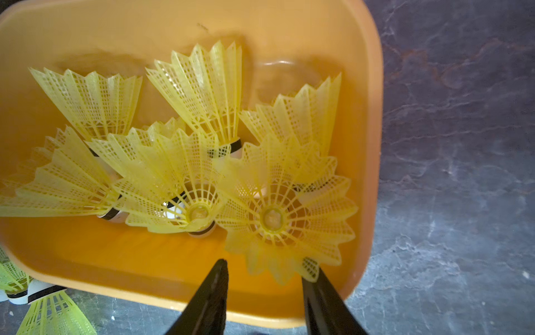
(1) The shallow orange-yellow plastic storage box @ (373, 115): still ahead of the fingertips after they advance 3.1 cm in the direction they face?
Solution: No
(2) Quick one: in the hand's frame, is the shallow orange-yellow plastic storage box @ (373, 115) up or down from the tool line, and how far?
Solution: Up 6.9 cm
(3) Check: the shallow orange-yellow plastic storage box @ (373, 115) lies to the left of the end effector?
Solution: No
